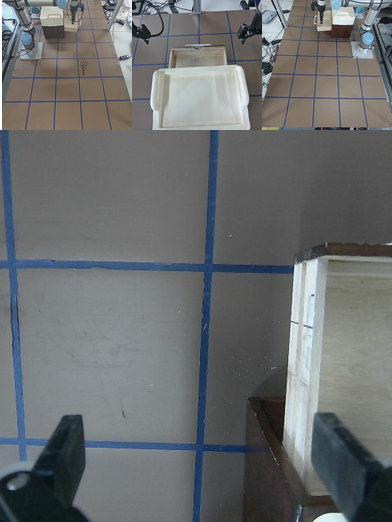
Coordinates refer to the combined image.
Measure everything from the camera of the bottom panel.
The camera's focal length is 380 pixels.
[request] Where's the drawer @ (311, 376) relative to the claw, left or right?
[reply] right
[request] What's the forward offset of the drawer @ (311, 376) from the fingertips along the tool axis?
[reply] 0.150 m
